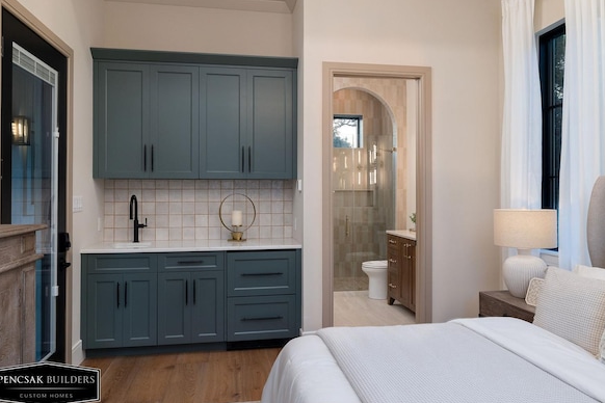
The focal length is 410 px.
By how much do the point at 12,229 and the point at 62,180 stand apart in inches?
60.1

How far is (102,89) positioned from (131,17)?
86 centimetres

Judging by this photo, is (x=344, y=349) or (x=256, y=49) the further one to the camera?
(x=256, y=49)

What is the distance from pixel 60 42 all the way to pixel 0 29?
0.76 metres

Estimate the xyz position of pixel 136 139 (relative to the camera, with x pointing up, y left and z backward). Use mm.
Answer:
(522, 1397, -3492)

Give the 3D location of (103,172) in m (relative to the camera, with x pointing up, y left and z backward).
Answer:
(0.24, 1.65, -3.45)

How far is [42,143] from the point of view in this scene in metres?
2.57

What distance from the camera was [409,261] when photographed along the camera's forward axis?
409cm

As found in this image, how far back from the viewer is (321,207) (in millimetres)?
3370

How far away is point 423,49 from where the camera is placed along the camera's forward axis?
137 inches

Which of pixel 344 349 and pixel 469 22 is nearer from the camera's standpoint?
pixel 344 349

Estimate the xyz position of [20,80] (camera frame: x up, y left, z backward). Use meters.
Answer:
(0.66, 1.54, -2.27)

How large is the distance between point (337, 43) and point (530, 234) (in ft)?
6.74

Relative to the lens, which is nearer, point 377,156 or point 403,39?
point 403,39

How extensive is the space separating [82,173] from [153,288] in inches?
40.9

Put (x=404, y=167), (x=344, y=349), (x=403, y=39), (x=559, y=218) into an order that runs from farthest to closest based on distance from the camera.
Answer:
(x=404, y=167) > (x=403, y=39) > (x=559, y=218) > (x=344, y=349)

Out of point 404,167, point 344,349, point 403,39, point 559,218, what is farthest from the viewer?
point 404,167

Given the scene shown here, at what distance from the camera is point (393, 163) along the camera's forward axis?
542 centimetres

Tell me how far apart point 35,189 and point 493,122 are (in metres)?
3.48

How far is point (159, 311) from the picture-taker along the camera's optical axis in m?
3.31

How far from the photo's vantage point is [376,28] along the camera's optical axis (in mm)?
3405

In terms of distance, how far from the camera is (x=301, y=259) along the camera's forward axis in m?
3.41

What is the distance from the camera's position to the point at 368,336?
1.83 m
